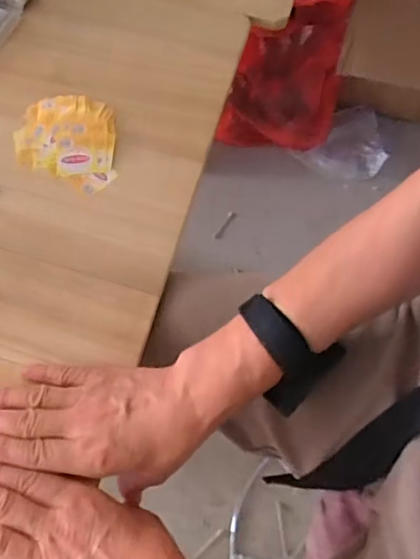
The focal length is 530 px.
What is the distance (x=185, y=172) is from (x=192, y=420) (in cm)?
25.2

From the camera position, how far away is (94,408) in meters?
0.39

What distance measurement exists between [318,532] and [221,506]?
42.7 centimetres

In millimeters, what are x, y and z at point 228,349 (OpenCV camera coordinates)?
(12, 47, 386)

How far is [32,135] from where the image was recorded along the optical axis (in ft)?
1.71

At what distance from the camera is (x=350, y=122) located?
120.6cm

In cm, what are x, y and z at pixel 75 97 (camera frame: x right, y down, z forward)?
(-14.7, -19.9, 55.0)

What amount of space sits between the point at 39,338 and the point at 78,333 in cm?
3.3

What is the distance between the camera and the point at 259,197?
3.696 feet

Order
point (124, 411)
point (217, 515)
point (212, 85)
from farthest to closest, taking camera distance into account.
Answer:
point (217, 515) → point (212, 85) → point (124, 411)

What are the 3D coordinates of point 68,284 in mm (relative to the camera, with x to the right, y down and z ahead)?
(-127, 4, 468)

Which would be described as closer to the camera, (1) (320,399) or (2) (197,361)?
(2) (197,361)

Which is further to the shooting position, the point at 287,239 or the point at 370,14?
the point at 287,239

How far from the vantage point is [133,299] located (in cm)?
47.0

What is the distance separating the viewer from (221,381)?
14.93 inches

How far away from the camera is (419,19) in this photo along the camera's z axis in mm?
972

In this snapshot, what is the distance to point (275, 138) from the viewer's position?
3.849ft

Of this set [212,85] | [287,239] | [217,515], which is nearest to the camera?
[212,85]

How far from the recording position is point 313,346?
382mm

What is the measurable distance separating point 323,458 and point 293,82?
2.768ft

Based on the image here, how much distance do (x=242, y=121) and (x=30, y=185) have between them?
2.395 feet

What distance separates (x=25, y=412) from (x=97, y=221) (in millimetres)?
186

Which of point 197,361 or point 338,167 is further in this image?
point 338,167
